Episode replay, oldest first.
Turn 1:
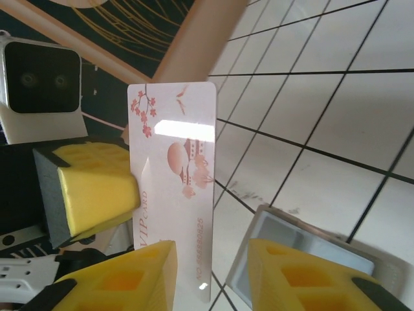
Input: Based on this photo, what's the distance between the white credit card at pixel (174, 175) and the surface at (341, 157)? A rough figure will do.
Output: 21 cm
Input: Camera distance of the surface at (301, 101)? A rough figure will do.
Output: 34 cm
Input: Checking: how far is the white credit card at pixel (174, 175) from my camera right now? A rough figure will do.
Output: 10 cm
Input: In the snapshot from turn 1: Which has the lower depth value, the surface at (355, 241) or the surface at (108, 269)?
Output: the surface at (108, 269)
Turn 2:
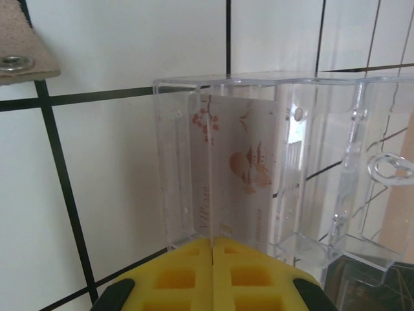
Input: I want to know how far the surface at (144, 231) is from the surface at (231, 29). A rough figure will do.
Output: 13 cm
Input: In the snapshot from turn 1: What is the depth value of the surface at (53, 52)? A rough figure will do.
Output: 16 cm
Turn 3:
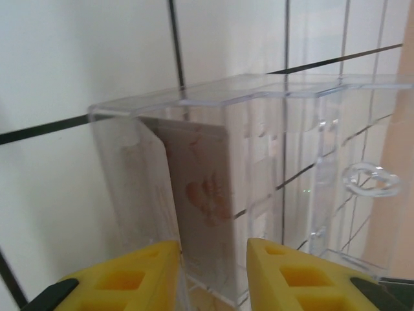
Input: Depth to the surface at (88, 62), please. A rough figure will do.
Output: 11 cm
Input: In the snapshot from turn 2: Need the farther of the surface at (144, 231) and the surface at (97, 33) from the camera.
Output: the surface at (144, 231)
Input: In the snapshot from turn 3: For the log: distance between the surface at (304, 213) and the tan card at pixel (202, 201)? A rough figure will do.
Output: 21 cm
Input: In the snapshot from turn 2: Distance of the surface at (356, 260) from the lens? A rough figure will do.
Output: 15 cm
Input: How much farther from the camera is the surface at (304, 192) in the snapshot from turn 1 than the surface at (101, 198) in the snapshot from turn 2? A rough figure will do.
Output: 15 cm
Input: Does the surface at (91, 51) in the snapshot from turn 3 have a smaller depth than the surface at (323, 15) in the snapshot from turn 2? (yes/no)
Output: yes
